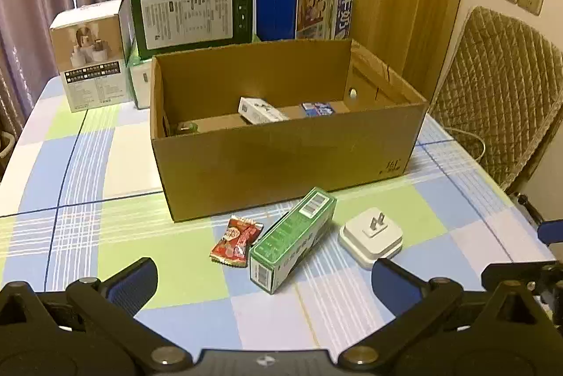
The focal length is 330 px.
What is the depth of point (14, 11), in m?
1.025
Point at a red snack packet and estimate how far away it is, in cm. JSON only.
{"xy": [236, 240], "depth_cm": 36.4}
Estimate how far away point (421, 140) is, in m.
0.535
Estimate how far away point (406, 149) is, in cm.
42.5
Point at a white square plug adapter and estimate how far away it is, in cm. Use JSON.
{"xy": [370, 237], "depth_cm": 35.1}
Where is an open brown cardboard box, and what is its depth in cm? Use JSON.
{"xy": [286, 165], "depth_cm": 37.7}
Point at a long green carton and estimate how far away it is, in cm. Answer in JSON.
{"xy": [294, 237], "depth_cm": 31.7}
